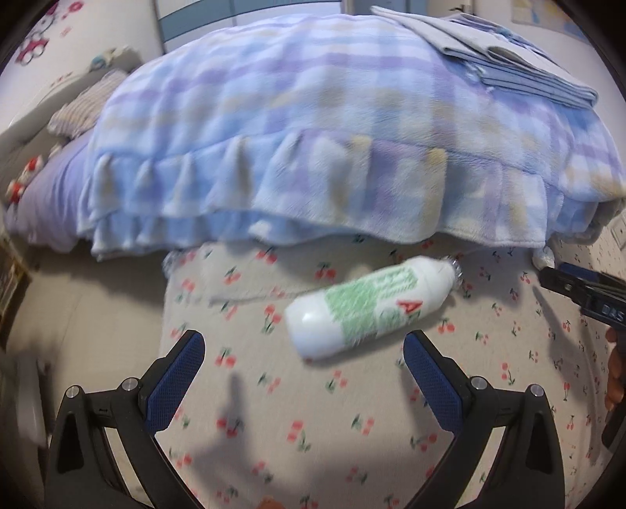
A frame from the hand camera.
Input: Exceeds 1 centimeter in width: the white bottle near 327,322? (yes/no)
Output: yes
